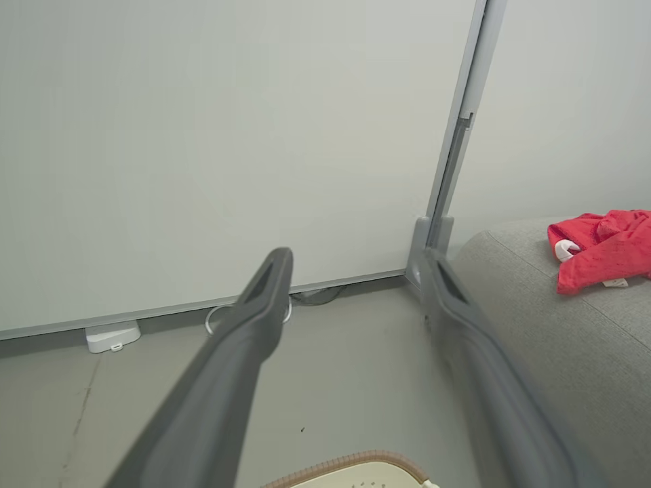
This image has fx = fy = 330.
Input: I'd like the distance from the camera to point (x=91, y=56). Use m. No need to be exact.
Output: around 0.48 m
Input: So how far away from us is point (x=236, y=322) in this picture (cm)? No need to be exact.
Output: around 8 cm
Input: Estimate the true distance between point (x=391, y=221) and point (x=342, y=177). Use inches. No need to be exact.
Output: around 7 in
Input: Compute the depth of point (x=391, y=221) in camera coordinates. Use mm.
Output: around 794 mm
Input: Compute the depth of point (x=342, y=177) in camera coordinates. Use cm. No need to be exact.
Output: around 69 cm
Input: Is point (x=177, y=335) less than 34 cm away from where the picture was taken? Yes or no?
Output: no
